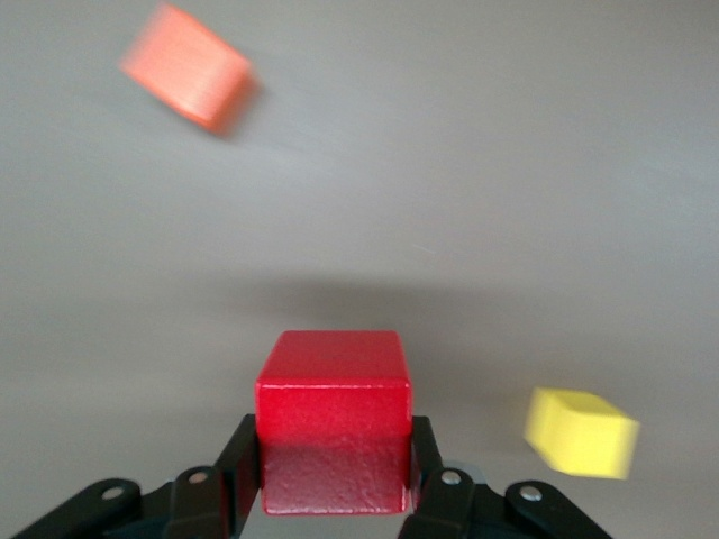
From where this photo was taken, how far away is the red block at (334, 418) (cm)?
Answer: 14
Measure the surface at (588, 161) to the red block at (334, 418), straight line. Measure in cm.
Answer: 31
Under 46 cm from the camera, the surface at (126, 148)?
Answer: yes
